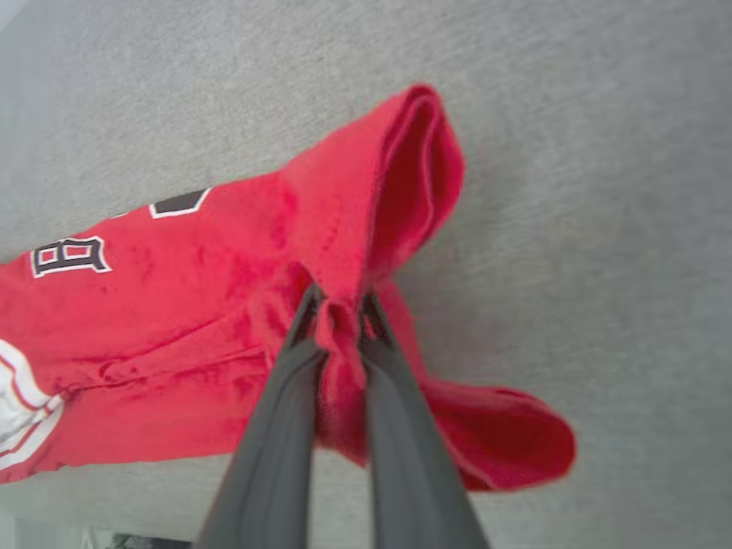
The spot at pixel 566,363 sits 14.2 cm from the camera.
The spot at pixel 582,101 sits 14.0 cm from the camera.
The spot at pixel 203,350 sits 18.7 cm from the camera.
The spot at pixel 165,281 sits 19.5 cm from the camera.
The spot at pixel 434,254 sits 15.7 cm from the camera.
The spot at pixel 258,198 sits 17.6 cm from the camera.
